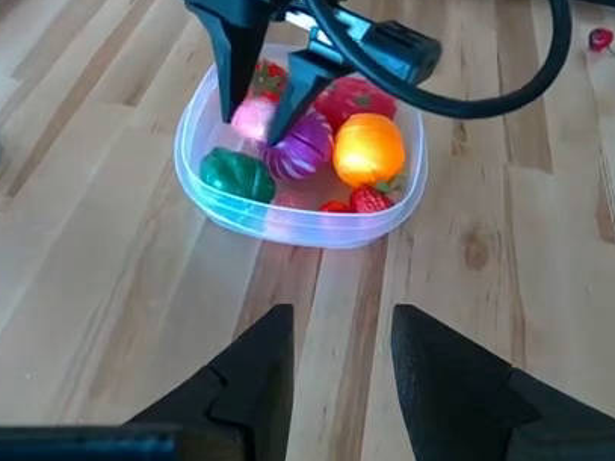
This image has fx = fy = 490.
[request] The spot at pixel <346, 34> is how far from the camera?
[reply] 23.8 centimetres
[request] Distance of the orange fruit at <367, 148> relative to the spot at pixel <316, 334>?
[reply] 12.7 centimetres
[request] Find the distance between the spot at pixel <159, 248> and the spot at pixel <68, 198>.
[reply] 7.7 centimetres
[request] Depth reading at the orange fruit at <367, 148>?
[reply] 32.8 centimetres
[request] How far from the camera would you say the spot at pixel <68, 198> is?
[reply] 33.8 centimetres
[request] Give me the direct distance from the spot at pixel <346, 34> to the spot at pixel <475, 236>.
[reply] 18.4 centimetres
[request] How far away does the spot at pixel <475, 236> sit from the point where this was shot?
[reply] 35.5 centimetres
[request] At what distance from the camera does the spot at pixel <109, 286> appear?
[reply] 30.3 centimetres
